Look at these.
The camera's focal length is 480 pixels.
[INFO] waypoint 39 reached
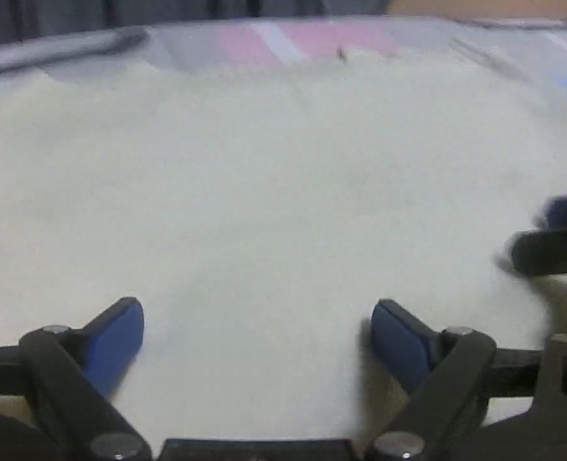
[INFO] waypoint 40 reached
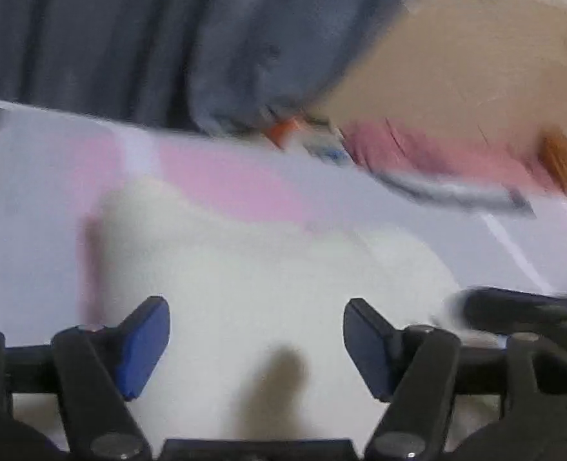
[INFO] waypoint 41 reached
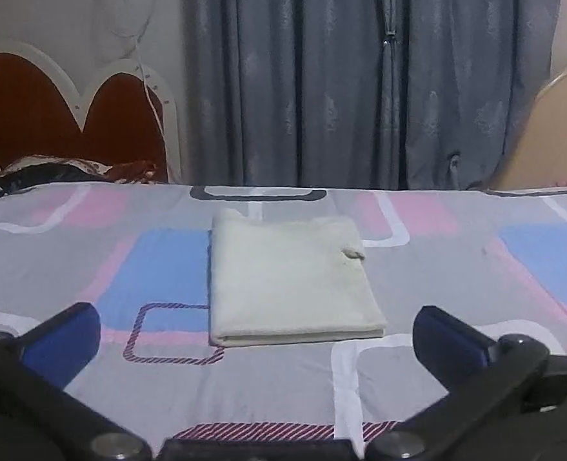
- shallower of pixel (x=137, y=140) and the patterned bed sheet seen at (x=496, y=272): The patterned bed sheet seen at (x=496, y=272)
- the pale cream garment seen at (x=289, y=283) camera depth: 0.58 metres
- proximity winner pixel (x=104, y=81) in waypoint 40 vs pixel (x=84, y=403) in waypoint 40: Pixel (x=84, y=403) in waypoint 40
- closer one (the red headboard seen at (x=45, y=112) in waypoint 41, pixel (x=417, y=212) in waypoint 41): Pixel (x=417, y=212) in waypoint 41
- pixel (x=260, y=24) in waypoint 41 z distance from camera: 1.51 metres
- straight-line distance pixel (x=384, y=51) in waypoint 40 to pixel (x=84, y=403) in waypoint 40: 1.36 metres
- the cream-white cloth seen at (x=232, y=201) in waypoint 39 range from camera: 0.20 metres
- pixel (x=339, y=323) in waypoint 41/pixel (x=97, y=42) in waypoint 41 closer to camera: Pixel (x=339, y=323) in waypoint 41
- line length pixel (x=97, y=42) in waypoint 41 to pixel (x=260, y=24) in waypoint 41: 0.64 metres
